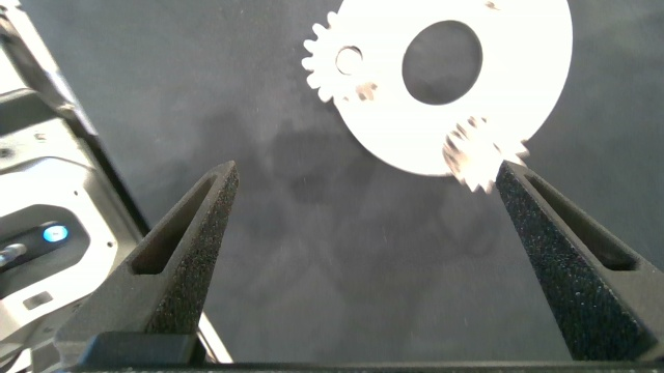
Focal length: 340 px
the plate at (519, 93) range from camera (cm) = 20.4
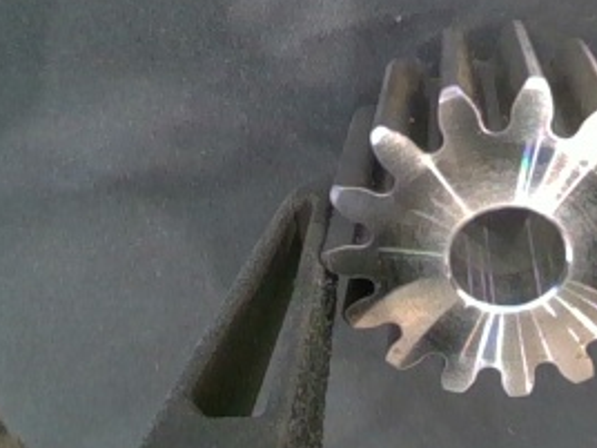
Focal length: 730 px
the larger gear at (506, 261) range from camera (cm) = 10.2
